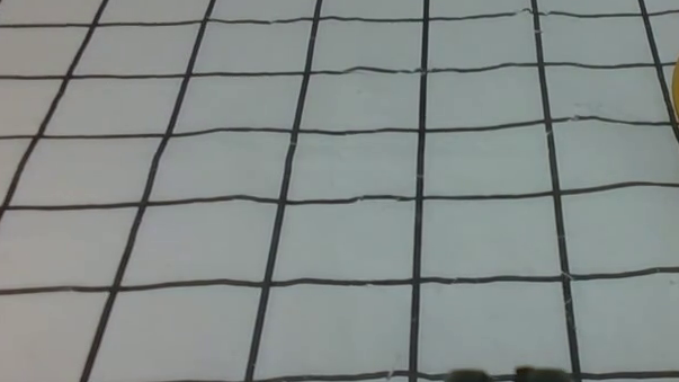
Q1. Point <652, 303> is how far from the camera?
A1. Somewhere near 12.2 inches.

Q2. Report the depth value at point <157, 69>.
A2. Somewhere near 17.5 inches.

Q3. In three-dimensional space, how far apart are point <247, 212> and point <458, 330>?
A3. Close to 3.7 inches.

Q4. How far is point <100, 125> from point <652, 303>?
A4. I get 8.9 inches.

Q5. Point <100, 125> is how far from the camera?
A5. Somewhere near 16.4 inches.

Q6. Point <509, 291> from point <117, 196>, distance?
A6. Around 5.8 inches.

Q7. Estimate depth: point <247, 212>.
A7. It's 14.4 inches away.

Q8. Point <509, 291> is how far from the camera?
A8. Close to 12.6 inches.

